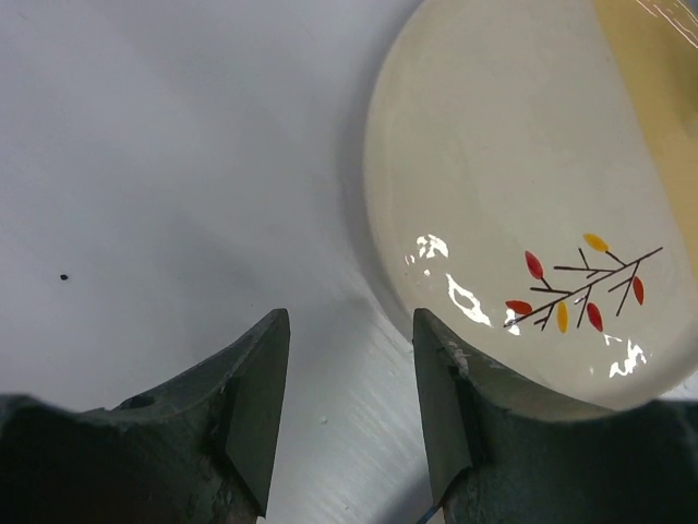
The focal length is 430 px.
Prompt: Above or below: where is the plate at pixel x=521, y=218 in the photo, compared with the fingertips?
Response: Above.

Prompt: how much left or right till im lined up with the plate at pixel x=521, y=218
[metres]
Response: 0.073m right.

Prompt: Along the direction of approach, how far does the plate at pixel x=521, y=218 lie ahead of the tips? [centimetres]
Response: About 4.7cm.

